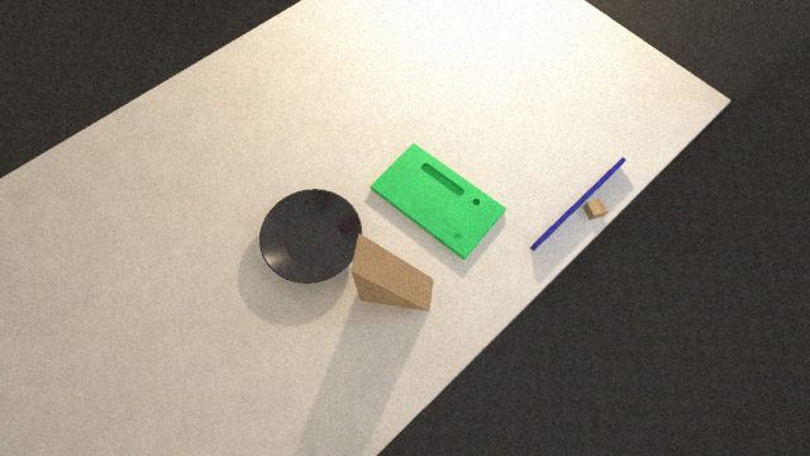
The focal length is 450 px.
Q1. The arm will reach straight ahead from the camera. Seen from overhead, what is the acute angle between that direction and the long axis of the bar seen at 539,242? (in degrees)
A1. 45

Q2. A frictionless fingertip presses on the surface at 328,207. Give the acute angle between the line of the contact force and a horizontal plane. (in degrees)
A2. 61

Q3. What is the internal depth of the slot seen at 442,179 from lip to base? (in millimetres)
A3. 12

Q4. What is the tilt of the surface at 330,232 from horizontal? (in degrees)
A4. 0

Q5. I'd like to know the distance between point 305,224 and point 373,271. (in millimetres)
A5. 214

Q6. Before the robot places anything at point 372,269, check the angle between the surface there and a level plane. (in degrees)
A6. 54

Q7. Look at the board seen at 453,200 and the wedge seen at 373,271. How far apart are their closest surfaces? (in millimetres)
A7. 59

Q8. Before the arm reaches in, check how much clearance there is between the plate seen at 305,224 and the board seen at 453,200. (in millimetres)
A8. 53

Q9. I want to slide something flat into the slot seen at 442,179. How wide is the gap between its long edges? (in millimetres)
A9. 18

